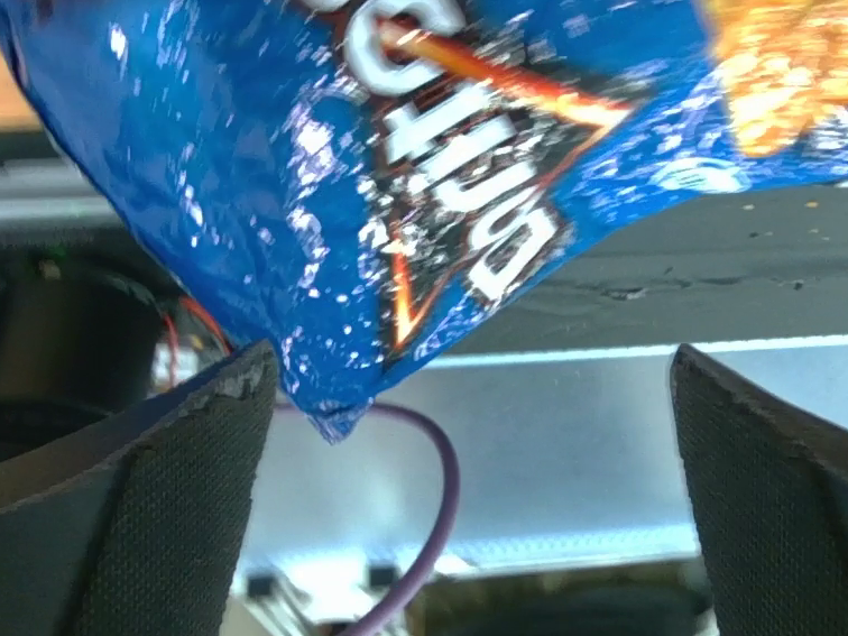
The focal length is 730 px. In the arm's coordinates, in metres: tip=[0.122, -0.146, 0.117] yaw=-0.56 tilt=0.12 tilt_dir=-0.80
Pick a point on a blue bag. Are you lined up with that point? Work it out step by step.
Blue bag: pixel (388, 64)
Going straight down, the gripper lands at: (448, 161)
Offset right in the picture ≈ -0.012 m
Offset up in the picture ≈ 0.028 m
Picture right, in the arm's axes = (cos(yaw), sin(yaw)) = (cos(-0.56), sin(-0.56)) = (0.847, -0.531)
Picture up, in the arm's axes = (-sin(yaw), cos(yaw)) = (0.531, 0.847)
Move = offset right * picture right + offset up * picture up = -0.012 * (0.847, -0.531) + 0.028 * (0.531, 0.847) = (0.005, 0.030) m
Target = tip + move = (0.122, -0.146) + (0.005, 0.030) = (0.127, -0.116) m
Length of the move = sqrt(0.005^2 + 0.030^2) = 0.030 m
Lined up (within 0.02 m)? 0.030 >= 0.02, so no
